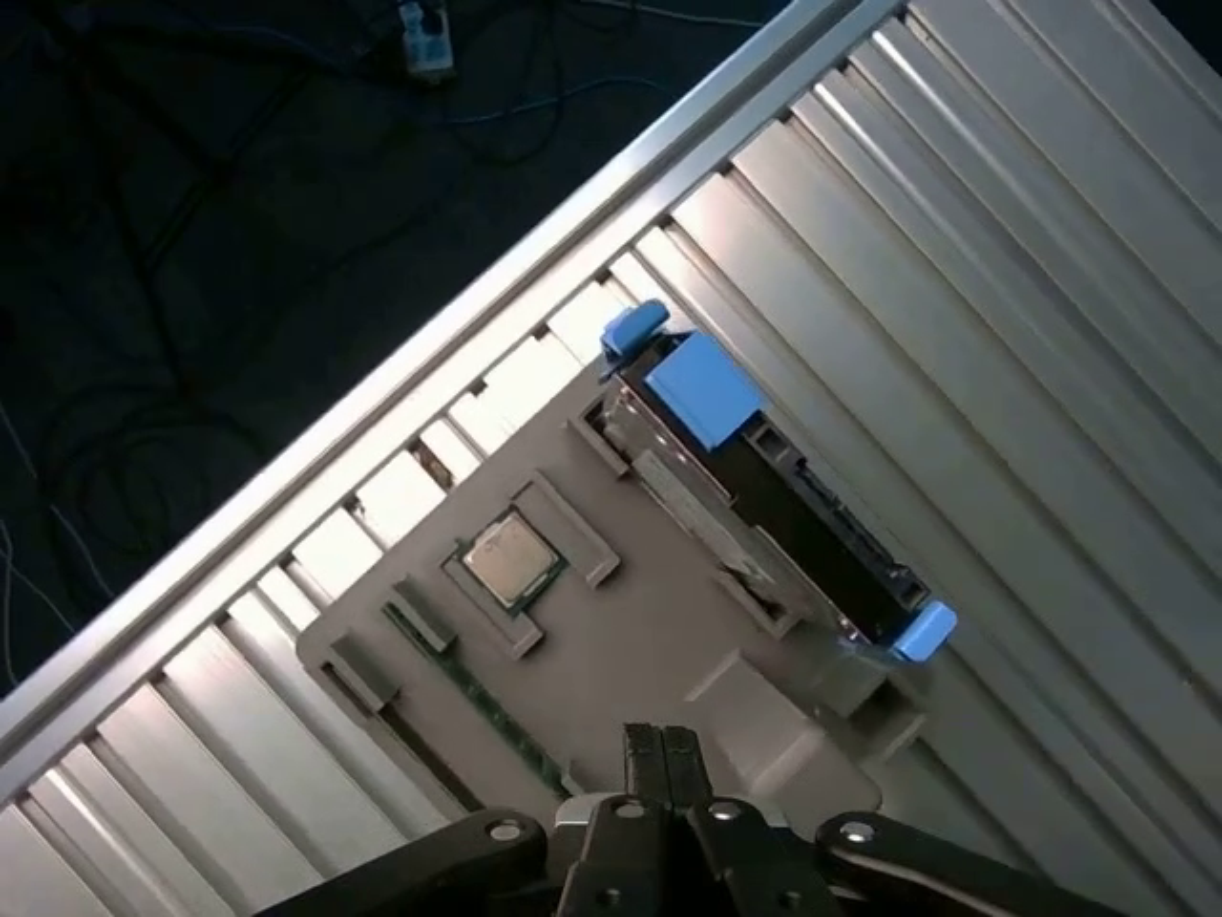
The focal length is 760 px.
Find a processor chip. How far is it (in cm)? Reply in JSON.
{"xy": [510, 558], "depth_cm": 33.4}
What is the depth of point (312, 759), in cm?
34.5
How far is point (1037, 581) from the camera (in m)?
0.358
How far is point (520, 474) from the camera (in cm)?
33.6
